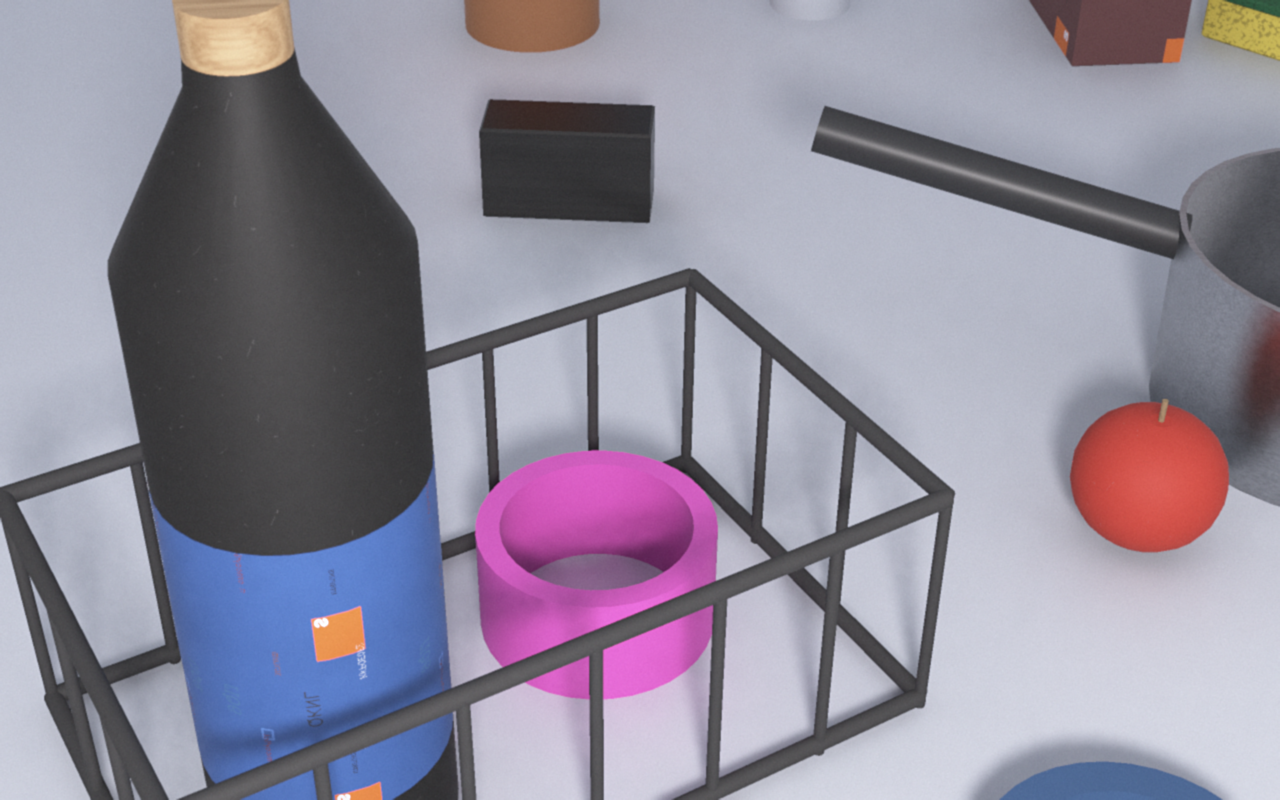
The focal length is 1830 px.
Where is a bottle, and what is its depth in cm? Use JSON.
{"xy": [285, 419], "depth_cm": 50.9}
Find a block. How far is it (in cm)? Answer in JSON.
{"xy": [567, 160], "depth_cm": 97.3}
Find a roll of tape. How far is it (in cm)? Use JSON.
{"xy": [594, 522], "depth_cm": 76.4}
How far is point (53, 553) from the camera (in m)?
0.77
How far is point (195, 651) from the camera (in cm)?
57.7
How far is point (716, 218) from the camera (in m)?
1.00
